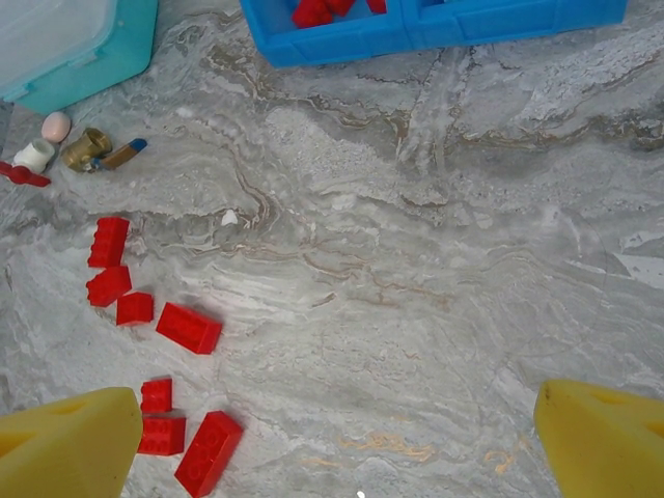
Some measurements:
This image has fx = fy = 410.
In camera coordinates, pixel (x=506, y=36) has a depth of 32.0 centimetres.
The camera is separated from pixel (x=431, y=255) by 32.7 centimetres.
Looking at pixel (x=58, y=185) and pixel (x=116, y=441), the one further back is pixel (x=58, y=185).
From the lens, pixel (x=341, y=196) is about 37.8 centimetres away.
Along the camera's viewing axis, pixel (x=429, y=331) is 31.3 centimetres out.
